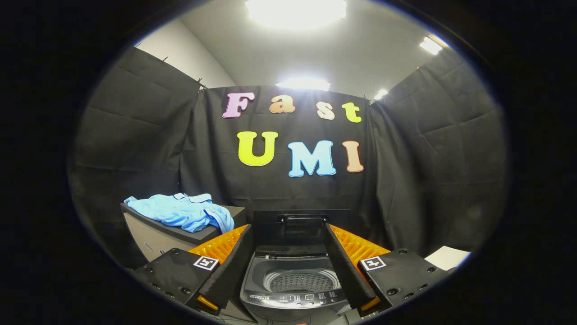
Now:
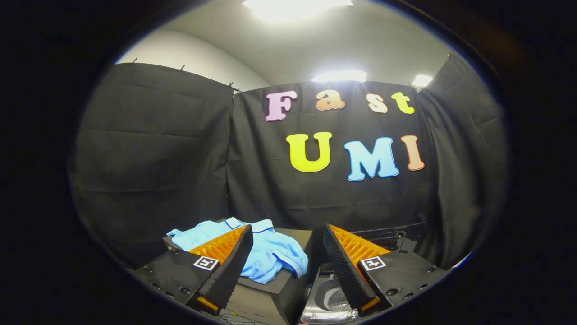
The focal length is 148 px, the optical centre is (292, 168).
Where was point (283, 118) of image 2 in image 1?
[238, 117]
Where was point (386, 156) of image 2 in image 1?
[326, 157]
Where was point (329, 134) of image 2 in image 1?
[275, 134]
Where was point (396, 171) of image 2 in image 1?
[333, 171]
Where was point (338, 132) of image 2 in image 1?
[284, 132]
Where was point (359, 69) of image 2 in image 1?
[324, 79]
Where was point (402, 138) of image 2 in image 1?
[343, 143]
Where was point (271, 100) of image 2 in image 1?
[231, 99]
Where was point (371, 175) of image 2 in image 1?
[310, 173]
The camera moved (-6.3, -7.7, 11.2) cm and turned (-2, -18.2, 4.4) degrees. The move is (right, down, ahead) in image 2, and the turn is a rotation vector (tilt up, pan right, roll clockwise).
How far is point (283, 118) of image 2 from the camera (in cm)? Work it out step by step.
Same point in image 1: (238, 117)
Lens distortion: too large to triangulate
Depth ≈ 110.8 cm
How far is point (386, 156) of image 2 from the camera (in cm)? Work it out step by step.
Same point in image 1: (326, 157)
Lens distortion: too large to triangulate
Depth ≈ 86.4 cm
